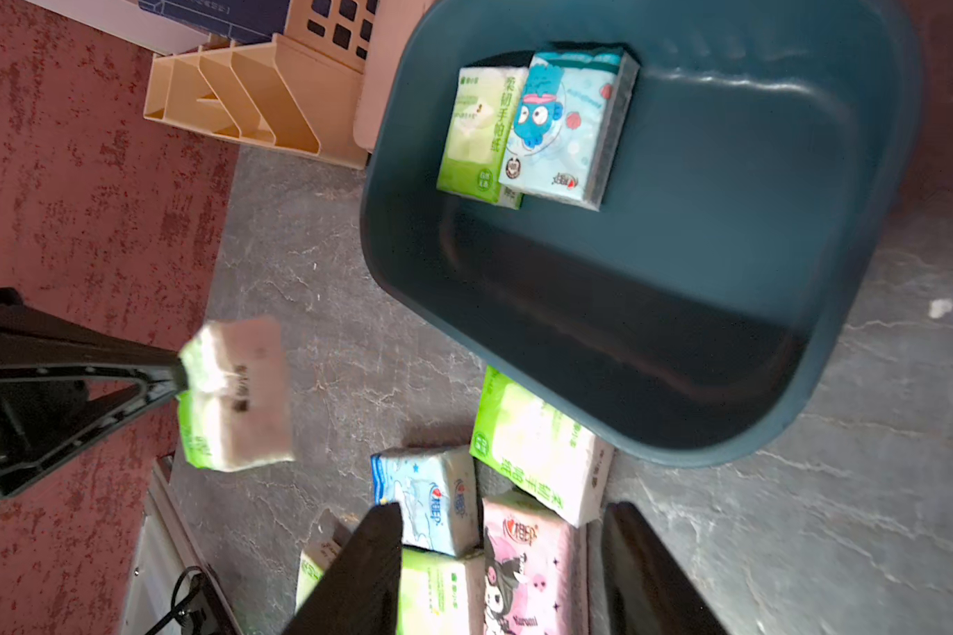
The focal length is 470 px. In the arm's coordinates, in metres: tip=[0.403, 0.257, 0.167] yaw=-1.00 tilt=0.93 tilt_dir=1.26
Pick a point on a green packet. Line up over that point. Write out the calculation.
Green packet: pixel (483, 136)
Going straight down, the gripper lands at: (656, 469)
Gap right in the picture ≈ -0.104 m
Gap up in the picture ≈ 0.154 m
Picture right, in the arm's axes = (cos(yaw), sin(yaw)) = (cos(-1.00), sin(-1.00)) = (0.540, -0.841)
Picture up, in the arm's axes = (-sin(yaw), cos(yaw)) = (0.841, 0.540)
Move = gap right × picture right + gap up × picture up = -0.104 × (0.540, -0.841) + 0.154 × (0.841, 0.540) = (0.073, 0.171) m
Goal = tip + move = (0.403, 0.257) + (0.073, 0.171) = (0.476, 0.428) m
Distance to move = √(0.073² + 0.171²) = 0.186 m
Lined up to begin with (within 0.02 m)? 0.186 ≥ 0.02, so no
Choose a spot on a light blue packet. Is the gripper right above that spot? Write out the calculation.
Light blue packet: pixel (573, 124)
Going straight down, the gripper lands at: (656, 469)
Gap right in the picture ≈ -0.046 m
Gap up in the picture ≈ 0.143 m
Picture right, in the arm's axes = (cos(yaw), sin(yaw)) = (cos(-1.00), sin(-1.00)) = (0.540, -0.841)
Picture up, in the arm's axes = (-sin(yaw), cos(yaw)) = (0.841, 0.540)
Move = gap right × picture right + gap up × picture up = -0.046 × (0.540, -0.841) + 0.143 × (0.841, 0.540) = (0.095, 0.116) m
Goal = tip + move = (0.403, 0.257) + (0.095, 0.116) = (0.498, 0.373) m
Distance to move = √(0.095² + 0.116²) = 0.150 m
Lined up (within 0.02 m)? 0.150 ≥ 0.02, so no
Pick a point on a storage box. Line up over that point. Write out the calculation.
Storage box: pixel (847, 146)
Going straight down, the gripper lands at: (656, 469)
Gap right in the picture ≈ 0.061 m
Gap up in the picture ≈ 0.111 m
Picture right, in the arm's axes = (cos(yaw), sin(yaw)) = (cos(-1.00), sin(-1.00)) = (0.540, -0.841)
Picture up, in the arm's axes = (-sin(yaw), cos(yaw)) = (0.841, 0.540)
Move = gap right × picture right + gap up × picture up = 0.061 × (0.540, -0.841) + 0.111 × (0.841, 0.540) = (0.126, 0.009) m
Goal = tip + move = (0.403, 0.257) + (0.126, 0.009) = (0.529, 0.266) m
Distance to move = √(0.126² + 0.009²) = 0.126 m
Lined up to begin with (within 0.02 m)? 0.126 ≥ 0.02, so no
